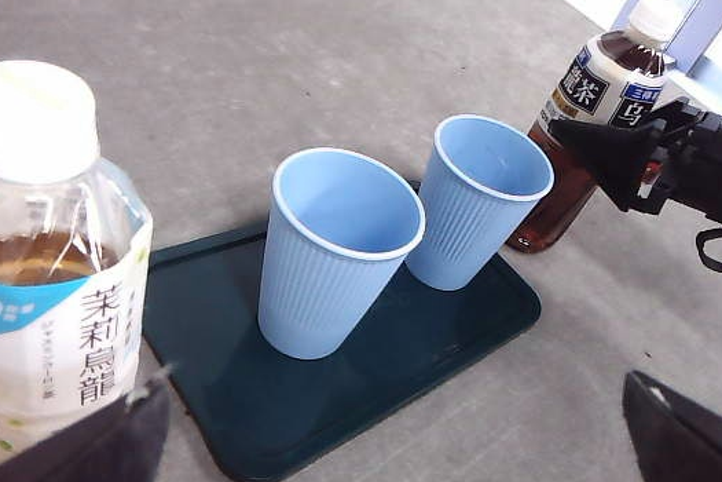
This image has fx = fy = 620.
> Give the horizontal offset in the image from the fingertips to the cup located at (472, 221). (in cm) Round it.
5 to the right
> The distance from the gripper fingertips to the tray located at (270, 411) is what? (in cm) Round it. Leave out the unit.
25
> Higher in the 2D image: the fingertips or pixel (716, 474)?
the fingertips
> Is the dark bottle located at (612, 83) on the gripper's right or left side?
right
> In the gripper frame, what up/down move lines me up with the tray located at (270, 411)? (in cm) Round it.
14 down
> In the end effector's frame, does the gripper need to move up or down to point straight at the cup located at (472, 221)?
down
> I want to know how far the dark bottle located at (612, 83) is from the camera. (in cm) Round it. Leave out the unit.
42
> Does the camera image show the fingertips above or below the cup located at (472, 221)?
below
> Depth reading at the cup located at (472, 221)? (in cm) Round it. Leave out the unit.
40
